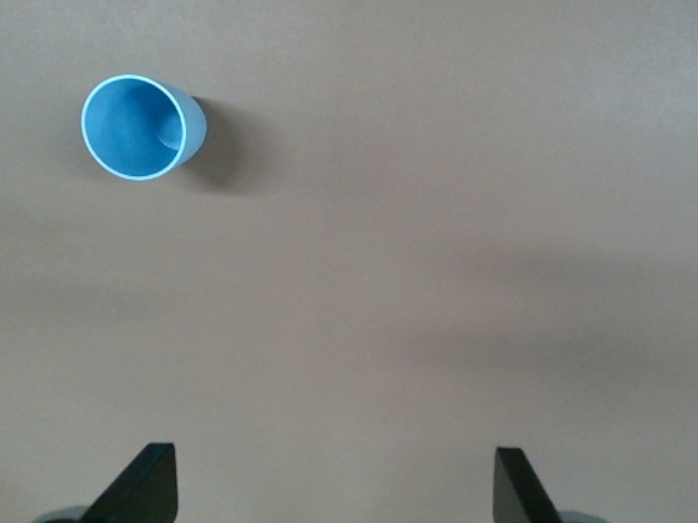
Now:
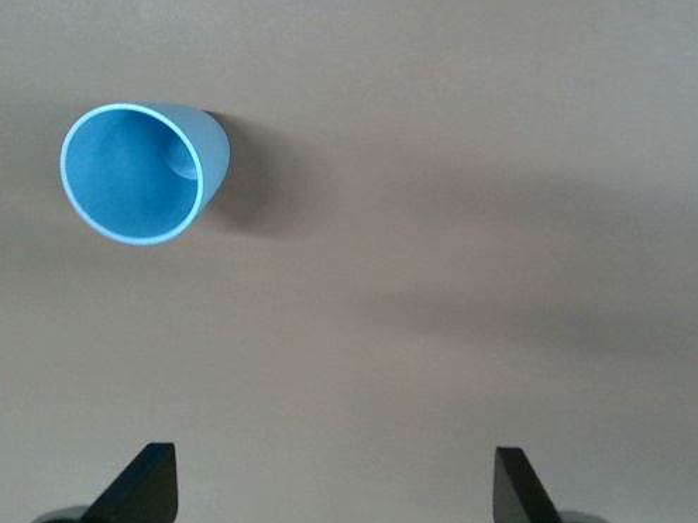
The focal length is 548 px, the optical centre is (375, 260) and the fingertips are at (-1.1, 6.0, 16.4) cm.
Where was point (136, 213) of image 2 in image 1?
[133, 163]
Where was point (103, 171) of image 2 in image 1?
[111, 131]
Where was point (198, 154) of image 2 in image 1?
[185, 118]
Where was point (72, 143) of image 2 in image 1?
[91, 104]
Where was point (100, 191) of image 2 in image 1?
[108, 144]
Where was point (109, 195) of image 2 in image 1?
[114, 148]
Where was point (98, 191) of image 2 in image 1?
[106, 144]
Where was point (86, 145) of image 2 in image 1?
[101, 108]
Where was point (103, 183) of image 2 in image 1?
[110, 140]
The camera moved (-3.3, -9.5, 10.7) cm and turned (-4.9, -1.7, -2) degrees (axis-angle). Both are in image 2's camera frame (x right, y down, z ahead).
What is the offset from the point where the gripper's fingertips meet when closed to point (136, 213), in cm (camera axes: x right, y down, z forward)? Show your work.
Match in image 1: (133, 163)
Lens distortion: small
Without the rotation = (133, 163) rotated by (4.9, 1.7, 2) degrees = (152, 107)
Disparity in y = 107 − 213 = -106 px
Pixels from centre = 107 − 260 = -153 px
Depth = (focal length × move down − pixels from centre × move ahead) ÷ disparity = (548 × (-9.5) − (-153) × 10.7) ÷ (-106) = (-5206 − (-1637.1)) ÷ (-106) = -3568.9 ÷ (-106) = 33.7 cm
Right of the camera ≈ -14.9 cm
Down from the camera ≈ -2.9 cm
From the fingertips = (right, down, depth) − fingertips = (-14.9, -2.9, 33.7) − (-1.1, 6.0, 16.4) = (-13.8, -8.9, 17.3) cm
Is that point where the fingertips would close? no
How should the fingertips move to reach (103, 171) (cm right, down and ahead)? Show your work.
Match in image 1: (111, 131)
Lens distortion: small
Without the rotation = (111, 131) rotated by (4.9, 1.7, 2) degrees = (130, 73)
Disparity in y = 73 − 171 = -98 px
Pixels from centre = 73 − 260 = -187 px
Depth = (focal length × move down − pixels from centre × move ahead) ÷ disparity = (548 × (-9.5) − (-187) × 10.7) ÷ (-98) = (-5206 − (-2000.9)) ÷ (-98) = -3205.1 ÷ (-98) = 32.7 cm
Right of the camera ≈ -16.4 cm
Down from the camera ≈ -5.4 cm
From the fingertips = (right, down, depth) − fingertips = (-16.4, -5.4, 32.7) − (-1.1, 6.0, 16.4) = (-15.3, -11.4, 16.3) cm
Is that point where the fingertips would close? no
